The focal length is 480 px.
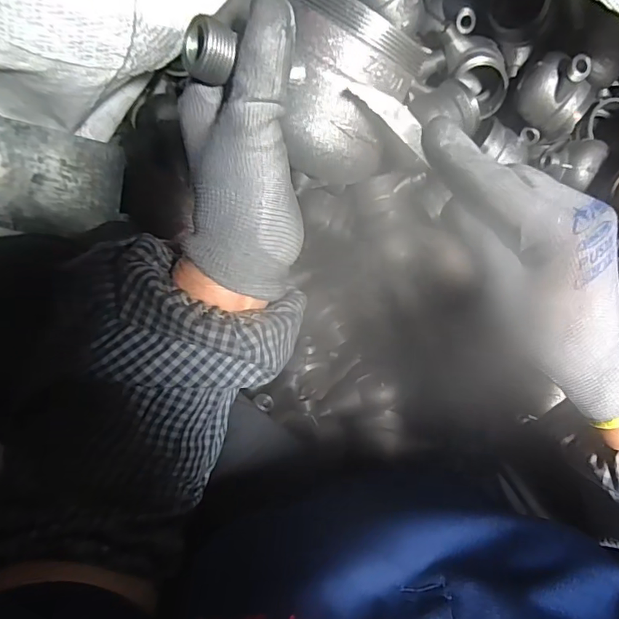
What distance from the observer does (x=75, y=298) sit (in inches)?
11.25

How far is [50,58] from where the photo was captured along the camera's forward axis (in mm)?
527

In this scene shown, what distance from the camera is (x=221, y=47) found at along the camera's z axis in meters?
0.242

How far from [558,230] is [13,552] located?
0.294 meters

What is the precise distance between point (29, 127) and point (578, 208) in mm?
610

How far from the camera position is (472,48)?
2.143 feet

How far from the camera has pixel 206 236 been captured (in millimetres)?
254

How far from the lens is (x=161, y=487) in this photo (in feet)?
0.917

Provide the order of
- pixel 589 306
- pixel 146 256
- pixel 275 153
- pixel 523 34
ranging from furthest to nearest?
pixel 523 34 > pixel 146 256 > pixel 275 153 > pixel 589 306

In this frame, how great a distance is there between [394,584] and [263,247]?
7.25 inches

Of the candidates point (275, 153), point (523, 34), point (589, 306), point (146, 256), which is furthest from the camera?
point (523, 34)

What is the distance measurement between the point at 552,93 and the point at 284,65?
0.495 m

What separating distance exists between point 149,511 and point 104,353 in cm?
9.0

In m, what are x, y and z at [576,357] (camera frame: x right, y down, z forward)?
(0.134, 0.025, 0.220)

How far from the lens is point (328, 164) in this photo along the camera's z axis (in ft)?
0.887

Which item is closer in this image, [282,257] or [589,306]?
[589,306]

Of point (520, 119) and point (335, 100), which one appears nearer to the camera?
point (335, 100)

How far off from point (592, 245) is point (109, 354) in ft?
0.777

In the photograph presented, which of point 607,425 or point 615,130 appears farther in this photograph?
point 615,130

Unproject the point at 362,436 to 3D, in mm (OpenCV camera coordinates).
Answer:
(72, 166, 597)

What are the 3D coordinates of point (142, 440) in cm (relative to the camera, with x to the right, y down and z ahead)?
(-8.4, 7.2, 26.5)

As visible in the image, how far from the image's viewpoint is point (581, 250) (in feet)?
0.666

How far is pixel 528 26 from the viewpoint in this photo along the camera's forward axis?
62.1cm
